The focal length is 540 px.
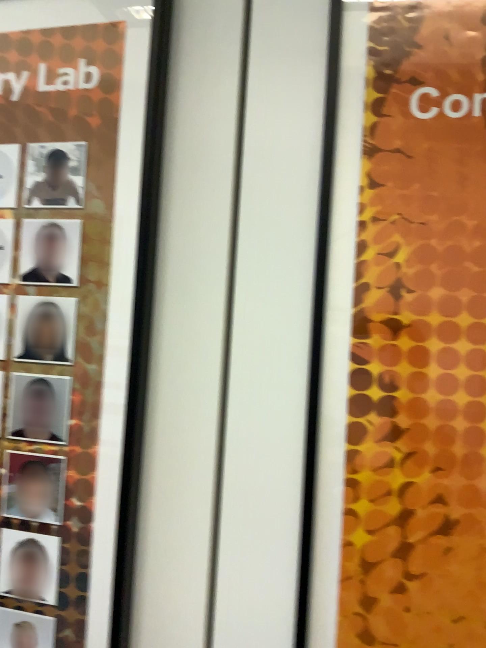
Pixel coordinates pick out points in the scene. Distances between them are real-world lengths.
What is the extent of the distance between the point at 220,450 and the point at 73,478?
0.17 metres

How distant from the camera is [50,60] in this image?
0.64 meters

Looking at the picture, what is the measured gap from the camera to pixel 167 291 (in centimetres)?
61

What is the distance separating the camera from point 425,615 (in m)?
0.50

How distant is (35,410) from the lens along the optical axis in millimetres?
621

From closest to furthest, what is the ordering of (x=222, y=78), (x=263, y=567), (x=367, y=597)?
1. (x=367, y=597)
2. (x=263, y=567)
3. (x=222, y=78)

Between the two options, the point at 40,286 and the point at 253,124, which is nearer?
the point at 253,124

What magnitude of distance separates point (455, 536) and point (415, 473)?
0.07 meters

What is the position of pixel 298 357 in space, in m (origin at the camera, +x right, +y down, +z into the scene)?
(0.06, 0.04, 0.56)

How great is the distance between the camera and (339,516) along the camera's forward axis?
1.73 feet

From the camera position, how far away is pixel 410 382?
52cm

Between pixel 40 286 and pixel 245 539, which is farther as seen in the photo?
pixel 40 286

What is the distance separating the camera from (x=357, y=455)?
52cm

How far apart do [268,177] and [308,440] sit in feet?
0.93

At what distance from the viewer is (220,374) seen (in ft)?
1.92

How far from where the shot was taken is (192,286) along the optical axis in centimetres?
60

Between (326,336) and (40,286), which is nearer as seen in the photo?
(326,336)

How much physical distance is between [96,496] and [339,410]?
0.92 ft

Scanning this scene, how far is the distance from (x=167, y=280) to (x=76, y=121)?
0.22 meters

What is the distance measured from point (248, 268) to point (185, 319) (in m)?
0.09

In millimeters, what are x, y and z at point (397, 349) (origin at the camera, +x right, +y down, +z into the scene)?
(151, 32, 526)

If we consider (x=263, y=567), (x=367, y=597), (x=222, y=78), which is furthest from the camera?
(x=222, y=78)

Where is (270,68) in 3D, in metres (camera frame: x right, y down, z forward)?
(0.03, -0.27, 0.59)
